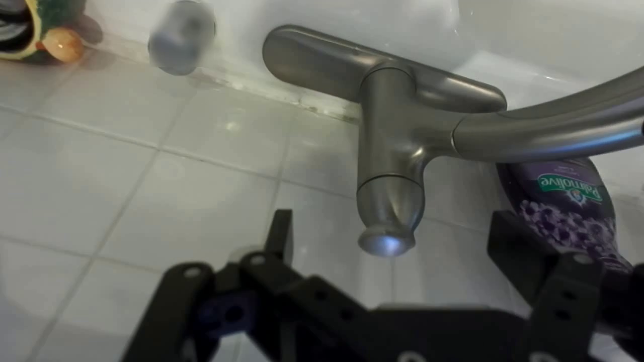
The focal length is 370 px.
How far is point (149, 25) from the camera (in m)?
0.36
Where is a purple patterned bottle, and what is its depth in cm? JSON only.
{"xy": [555, 190], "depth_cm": 32.9}
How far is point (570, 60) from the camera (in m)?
0.36
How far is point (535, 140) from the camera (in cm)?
20.0
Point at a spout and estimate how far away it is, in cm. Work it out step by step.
Location: (390, 195)
Opposite edges: (390, 176), (390, 256)
Apparent span = 256 - 176 = 80 px
Real span ≈ 5.6 cm
Depth = focal length × real span / apparent span = 370 × 5.6 / 80 = 25.9 cm
